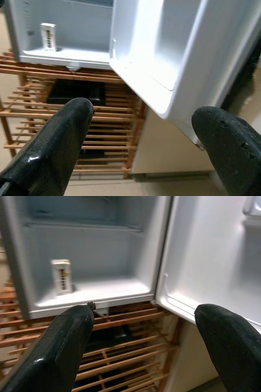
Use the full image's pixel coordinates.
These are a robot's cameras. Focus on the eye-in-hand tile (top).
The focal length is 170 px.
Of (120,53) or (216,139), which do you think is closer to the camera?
(216,139)

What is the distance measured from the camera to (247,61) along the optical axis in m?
0.23

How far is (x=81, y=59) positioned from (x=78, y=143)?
1.840ft

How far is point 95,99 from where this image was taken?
718 millimetres

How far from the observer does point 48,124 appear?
0.07 meters

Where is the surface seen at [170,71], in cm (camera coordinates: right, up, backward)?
(8.2, 5.1, -33.6)

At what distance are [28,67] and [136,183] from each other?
2.517ft

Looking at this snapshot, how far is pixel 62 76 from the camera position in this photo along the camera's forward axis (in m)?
0.55

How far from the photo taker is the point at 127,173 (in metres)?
0.89

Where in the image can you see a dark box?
(78, 92)

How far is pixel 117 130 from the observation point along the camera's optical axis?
32.47 inches

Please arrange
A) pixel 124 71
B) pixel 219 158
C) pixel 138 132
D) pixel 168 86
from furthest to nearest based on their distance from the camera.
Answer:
pixel 138 132 → pixel 124 71 → pixel 168 86 → pixel 219 158

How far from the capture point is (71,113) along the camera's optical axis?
7.7cm

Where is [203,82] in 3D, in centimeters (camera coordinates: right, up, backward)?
(11.6, 2.2, -25.8)

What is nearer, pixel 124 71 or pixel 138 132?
pixel 124 71

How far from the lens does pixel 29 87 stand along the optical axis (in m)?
0.80

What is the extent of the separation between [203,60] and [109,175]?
0.86 metres

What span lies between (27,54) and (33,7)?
18.2 cm
